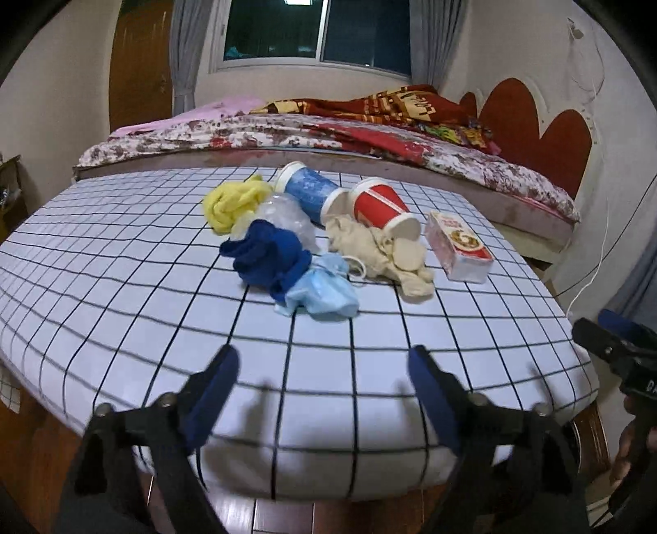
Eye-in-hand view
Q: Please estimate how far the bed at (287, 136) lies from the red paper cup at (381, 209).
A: 0.414 m
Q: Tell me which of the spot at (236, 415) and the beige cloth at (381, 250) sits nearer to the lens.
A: the spot at (236, 415)
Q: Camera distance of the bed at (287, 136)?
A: 0.536 m
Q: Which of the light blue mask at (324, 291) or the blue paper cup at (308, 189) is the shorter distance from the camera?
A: the light blue mask
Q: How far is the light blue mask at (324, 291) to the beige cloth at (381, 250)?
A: 0.074 m
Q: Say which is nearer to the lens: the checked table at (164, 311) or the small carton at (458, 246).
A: the checked table
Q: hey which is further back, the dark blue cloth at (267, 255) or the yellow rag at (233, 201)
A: the yellow rag
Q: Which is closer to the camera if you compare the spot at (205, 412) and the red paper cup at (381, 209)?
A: the spot at (205, 412)
